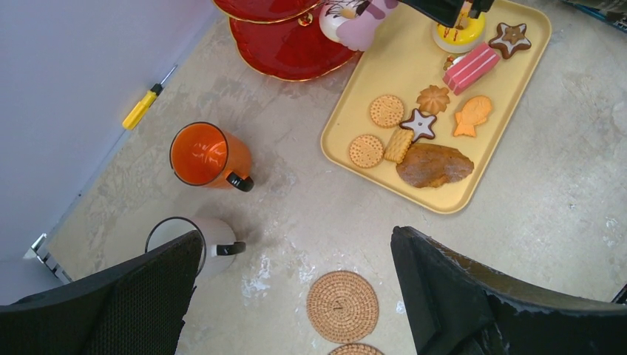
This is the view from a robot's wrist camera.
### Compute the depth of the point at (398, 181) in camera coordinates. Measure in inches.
Along the camera's viewing axis, the point at (398, 181) is 17.6 inches out.

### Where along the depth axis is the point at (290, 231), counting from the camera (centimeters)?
Along the camera's viewing axis, the point at (290, 231) is 47.4 centimeters out.

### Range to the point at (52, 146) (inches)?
The point at (52, 146) lies at roughly 19.4 inches from the camera.

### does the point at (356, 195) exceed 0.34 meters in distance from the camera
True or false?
True.

